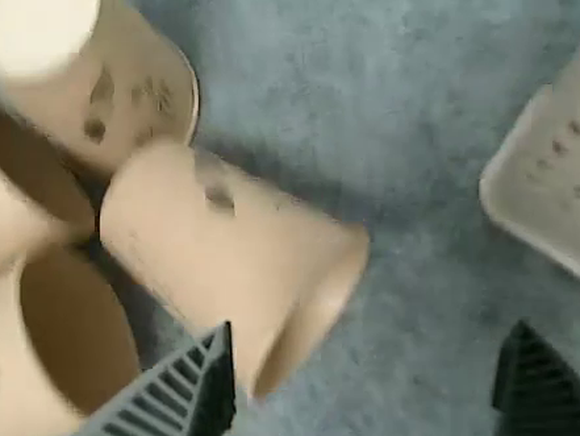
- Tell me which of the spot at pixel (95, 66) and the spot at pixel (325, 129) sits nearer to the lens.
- The spot at pixel (95, 66)
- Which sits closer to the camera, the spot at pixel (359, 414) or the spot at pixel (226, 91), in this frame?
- The spot at pixel (359, 414)
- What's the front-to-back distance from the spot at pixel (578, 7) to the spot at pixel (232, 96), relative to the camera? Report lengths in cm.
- 5 cm
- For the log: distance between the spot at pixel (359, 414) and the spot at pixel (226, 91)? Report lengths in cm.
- 16 cm
